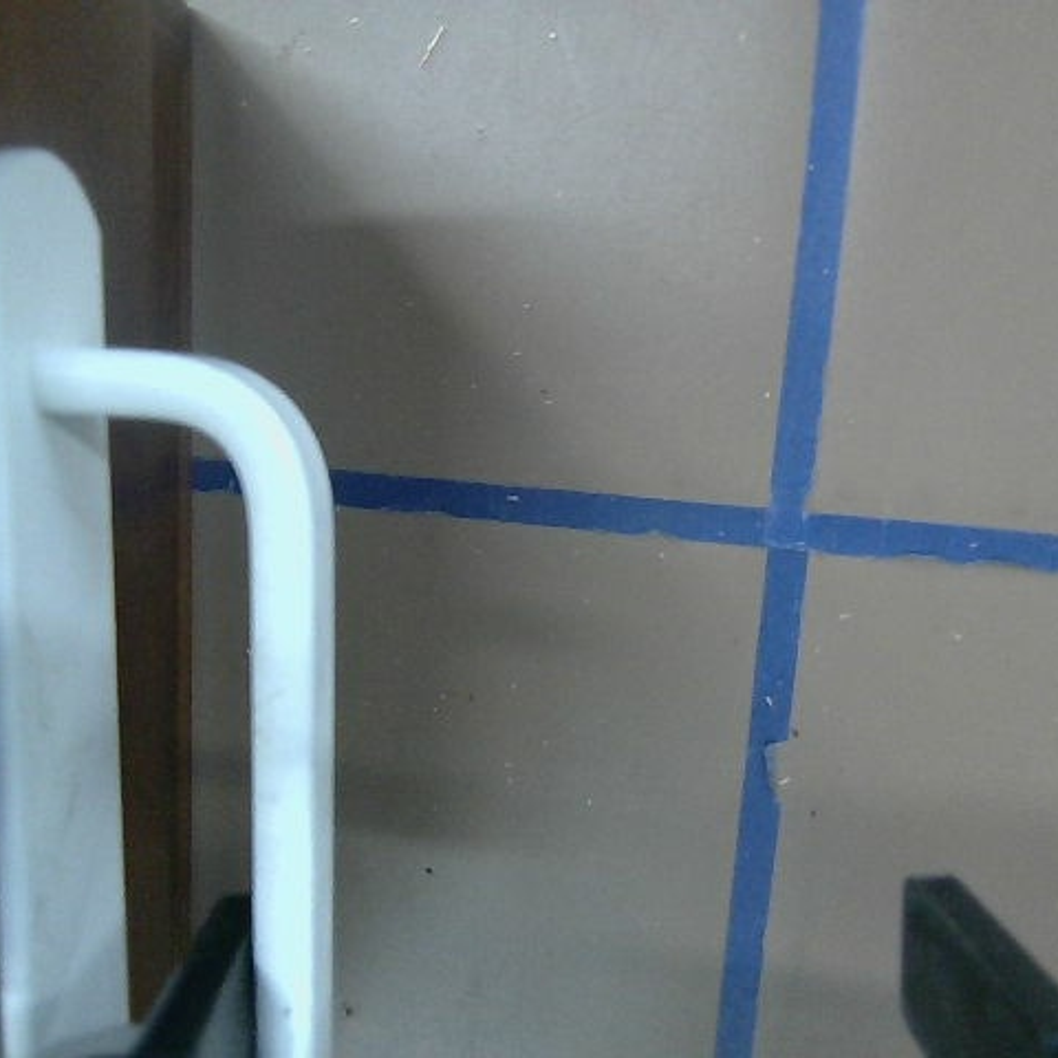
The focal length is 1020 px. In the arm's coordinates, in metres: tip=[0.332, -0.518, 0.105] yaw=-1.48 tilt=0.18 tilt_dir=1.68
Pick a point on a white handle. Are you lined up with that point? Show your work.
White handle: at (47, 384)
Where the gripper would land: (631, 711)
Offset right in the picture ≈ -0.068 m
Offset up in the picture ≈ 0.081 m
Picture right, in the arm's axes = (cos(yaw), sin(yaw)) = (cos(-1.48), sin(-1.48)) = (0.091, -0.996)
Picture up, in the arm's axes = (-sin(yaw), cos(yaw)) = (0.996, 0.091)
Move = offset right × picture right + offset up × picture up = -0.068 × (0.091, -0.996) + 0.081 × (0.996, 0.091) = (0.074, 0.075) m
New position = tip + move = (0.332, -0.518) + (0.074, 0.075) = (0.406, -0.443) m
Distance to move = √(0.074² + 0.075²) = 0.105 m
Lined up (within 0.02 m)? 0.105 ≥ 0.02, so no
